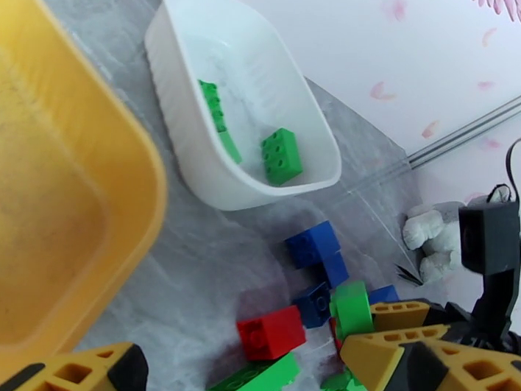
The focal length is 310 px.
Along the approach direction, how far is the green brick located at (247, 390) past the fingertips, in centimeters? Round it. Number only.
4
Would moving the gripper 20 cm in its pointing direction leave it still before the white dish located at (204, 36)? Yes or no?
Yes
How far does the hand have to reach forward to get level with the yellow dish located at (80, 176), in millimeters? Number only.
107
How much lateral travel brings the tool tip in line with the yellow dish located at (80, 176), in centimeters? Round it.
13 to the left
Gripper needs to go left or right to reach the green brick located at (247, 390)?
left
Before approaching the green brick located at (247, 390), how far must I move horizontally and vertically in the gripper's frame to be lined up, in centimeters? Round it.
2 to the left, 10 down
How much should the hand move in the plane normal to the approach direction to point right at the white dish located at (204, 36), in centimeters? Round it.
9 to the left, 12 up
